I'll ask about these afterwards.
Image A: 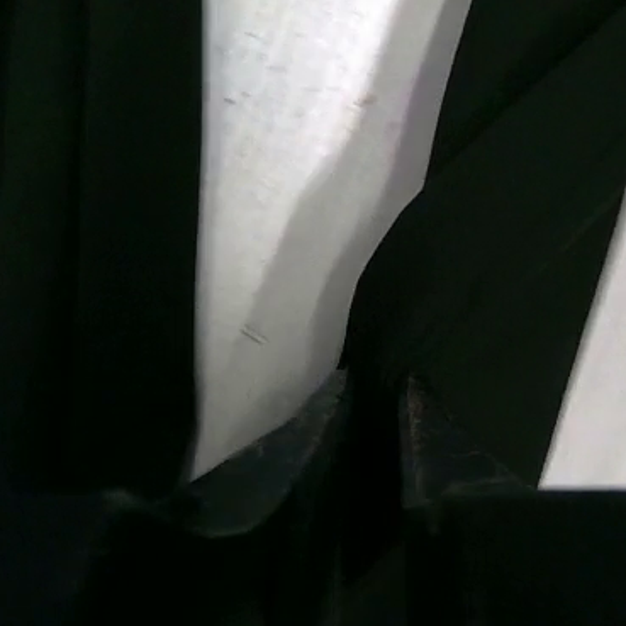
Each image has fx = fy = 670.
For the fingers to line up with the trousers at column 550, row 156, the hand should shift 4.5 cm to the right.
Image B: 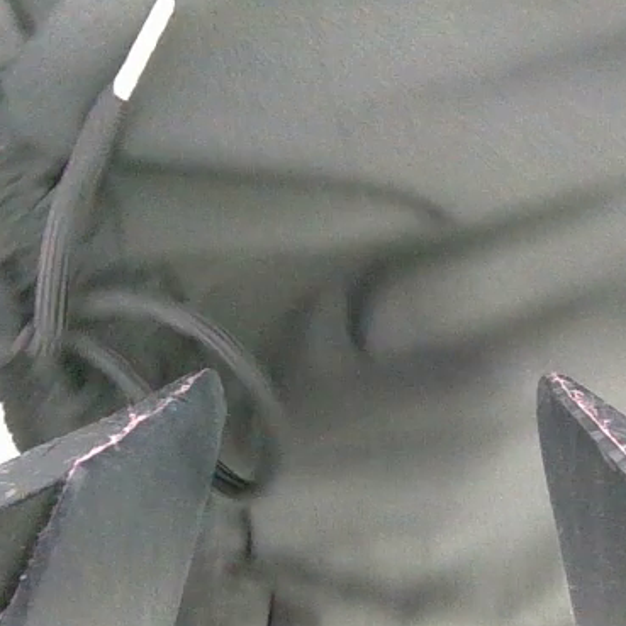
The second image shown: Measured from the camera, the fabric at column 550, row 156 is 19.3 cm away.
